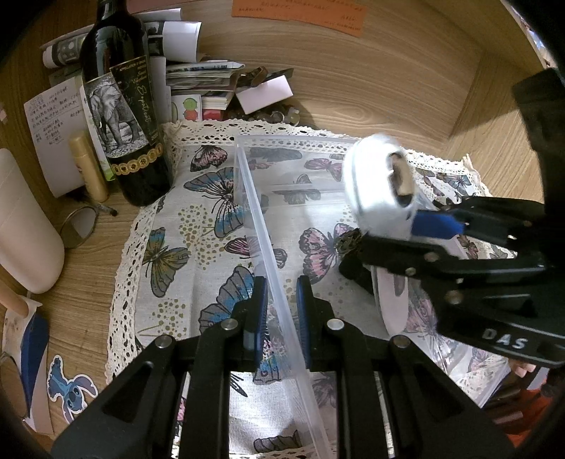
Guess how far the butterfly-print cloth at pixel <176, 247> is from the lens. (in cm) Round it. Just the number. 18
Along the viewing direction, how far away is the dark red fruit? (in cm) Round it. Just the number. No dark red fruit visible
